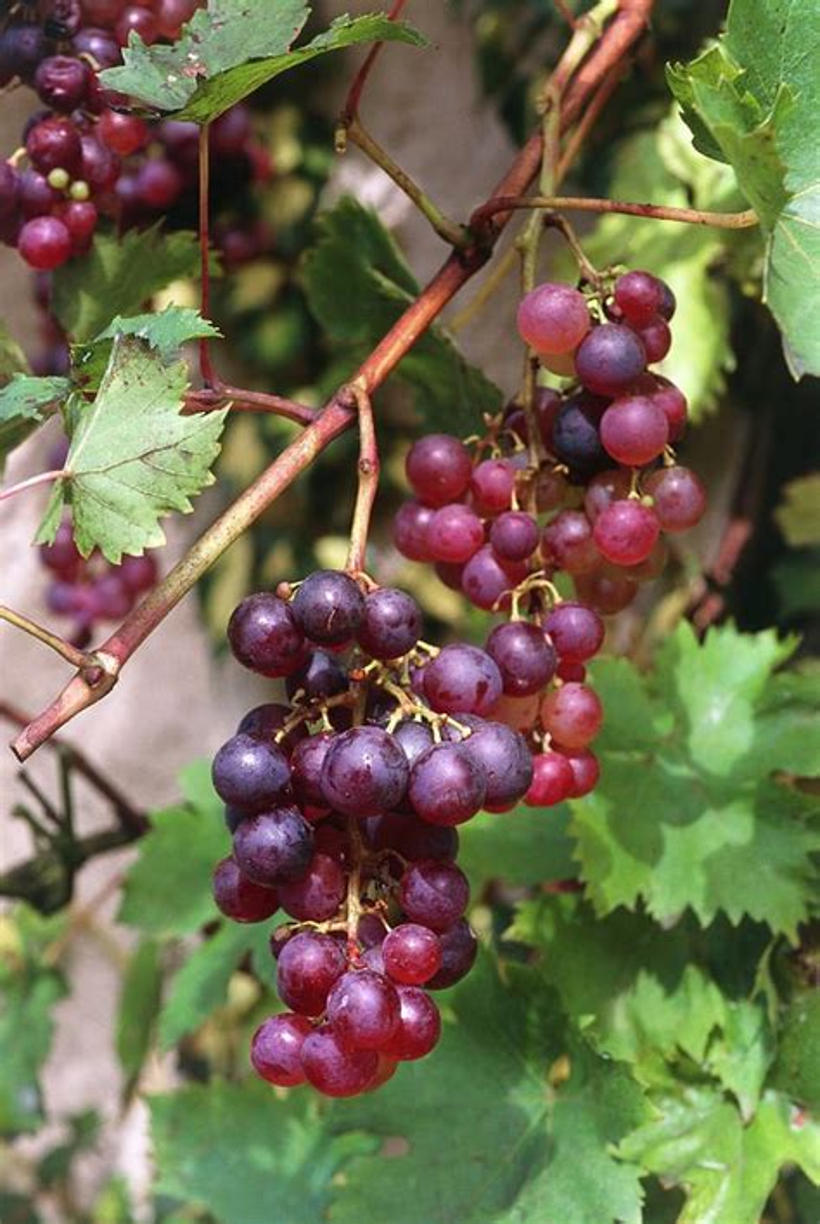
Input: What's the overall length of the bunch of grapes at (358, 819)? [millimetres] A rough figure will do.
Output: approx. 111 mm
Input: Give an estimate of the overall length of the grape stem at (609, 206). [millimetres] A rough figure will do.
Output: approx. 65 mm
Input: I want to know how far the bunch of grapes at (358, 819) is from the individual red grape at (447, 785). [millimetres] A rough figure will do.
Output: approx. 32 mm
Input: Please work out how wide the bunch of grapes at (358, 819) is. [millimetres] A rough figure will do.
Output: approx. 65 mm
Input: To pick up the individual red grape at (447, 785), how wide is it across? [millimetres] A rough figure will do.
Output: approx. 16 mm
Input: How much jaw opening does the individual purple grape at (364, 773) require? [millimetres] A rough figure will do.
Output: approx. 19 mm
